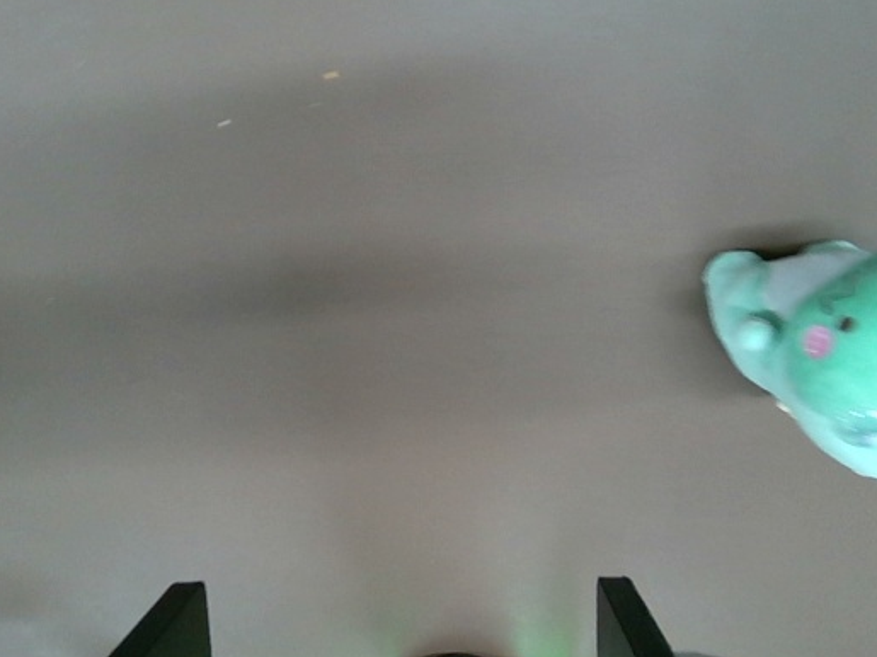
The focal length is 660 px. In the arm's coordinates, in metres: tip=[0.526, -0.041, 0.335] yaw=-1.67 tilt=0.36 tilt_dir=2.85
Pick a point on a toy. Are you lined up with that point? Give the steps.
Toy: at (864, 341)
Going straight down, the gripper lands at: (459, 220)
Offset right in the picture ≈ 0.208 m
Offset up in the picture ≈ -0.016 m
Picture right, in the arm's axes = (cos(yaw), sin(yaw)) = (cos(-1.67), sin(-1.67)) = (-0.099, -0.995)
Picture up, in the arm's axes = (-sin(yaw), cos(yaw)) = (0.995, -0.099)
Move = offset right · picture right + offset up · picture up = 0.208 · (-0.099, -0.995) + (-0.016) · (0.995, -0.099) = (-0.037, -0.205) m
Target = tip + move = (0.526, -0.041) + (-0.037, -0.205) = (0.489, -0.246) m
Length of the move = √((-0.037)² + (-0.205)²) = 0.208 m
Lined up (within 0.02 m)? 0.208 ≥ 0.02, so no
